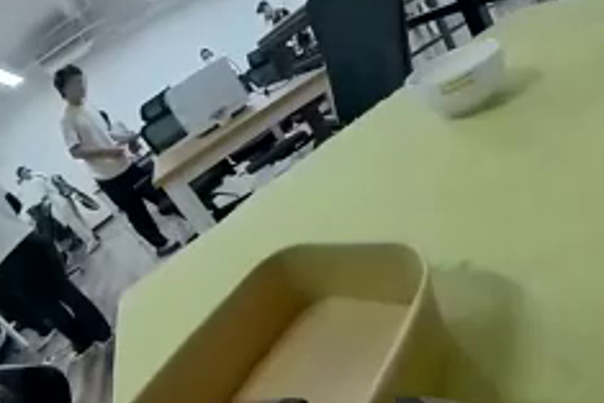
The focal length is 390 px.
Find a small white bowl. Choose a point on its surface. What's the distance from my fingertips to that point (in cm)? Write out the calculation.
Where the fingertips would meet: at (326, 388), depth ≈ 10.7 cm
Small white bowl: at (458, 80), depth ≈ 32.1 cm
Ahead = object depth - fingertip depth = 32.1 - 10.7 = 21.4 cm
Right of the fingertips ≈ 10.1 cm
Down from the fingertips ≈ -16.2 cm
Straight-line distance = sqrt(ahead^2 + right^2 + down^2) = sqrt(21.4^2 + 10.1^2 + (-16.2)^2) = 28.7 cm
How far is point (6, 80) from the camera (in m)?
3.95
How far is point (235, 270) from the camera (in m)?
0.33
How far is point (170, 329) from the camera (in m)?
0.30
